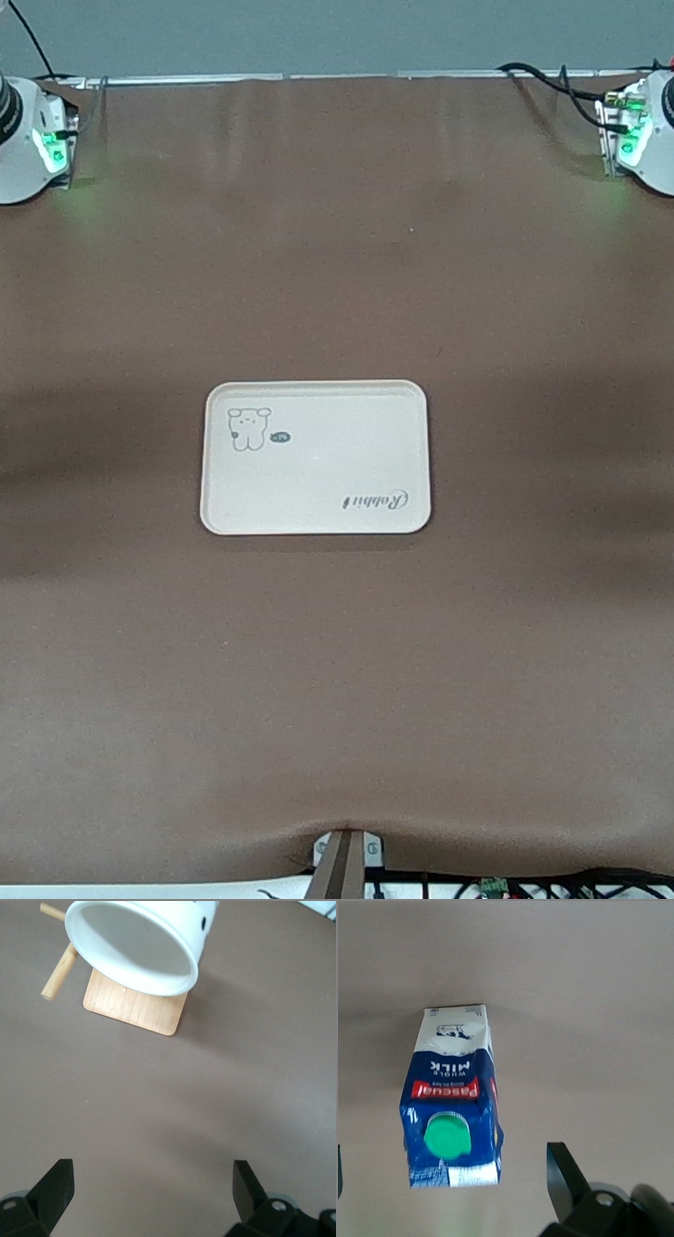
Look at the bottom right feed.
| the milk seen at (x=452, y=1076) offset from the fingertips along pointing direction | 4.9in |
